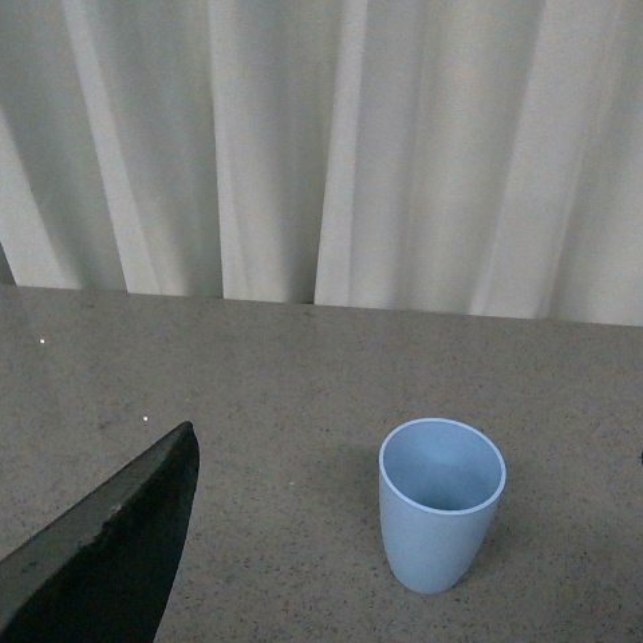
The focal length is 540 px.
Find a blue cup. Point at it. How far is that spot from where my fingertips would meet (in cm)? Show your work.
Where the fingertips would meet: pixel (412, 442), depth ≈ 10.2 cm
Blue cup: pixel (441, 468), depth ≈ 37.7 cm
Ahead = object depth − fingertip depth = 37.7 − 10.2 = 27.5 cm
Right of the fingertips ≈ 4.5 cm
Down from the fingertips ≈ 7.6 cm
Total distance = √(ahead² + right² + down²) = √(27.5² + 4.5² + 7.6²) = 28.9 cm
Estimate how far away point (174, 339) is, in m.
0.622
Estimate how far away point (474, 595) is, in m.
0.361
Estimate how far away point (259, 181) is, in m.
0.601
